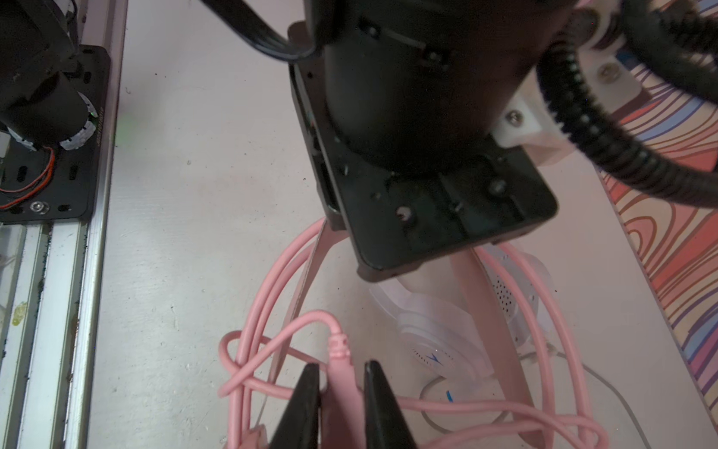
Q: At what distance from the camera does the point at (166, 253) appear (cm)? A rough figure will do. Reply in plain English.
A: Estimated at 28 centimeters.
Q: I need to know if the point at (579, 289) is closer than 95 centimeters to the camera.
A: yes
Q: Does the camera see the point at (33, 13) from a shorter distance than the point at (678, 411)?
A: yes
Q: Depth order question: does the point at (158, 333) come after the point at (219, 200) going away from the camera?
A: no
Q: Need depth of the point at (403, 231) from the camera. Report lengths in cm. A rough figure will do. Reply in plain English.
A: 9 centimeters or so.
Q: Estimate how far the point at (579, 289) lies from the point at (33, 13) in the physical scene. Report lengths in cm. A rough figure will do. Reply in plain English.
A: The distance is about 63 centimeters.
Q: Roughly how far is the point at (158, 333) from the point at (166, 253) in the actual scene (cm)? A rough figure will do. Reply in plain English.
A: It's about 7 centimeters.
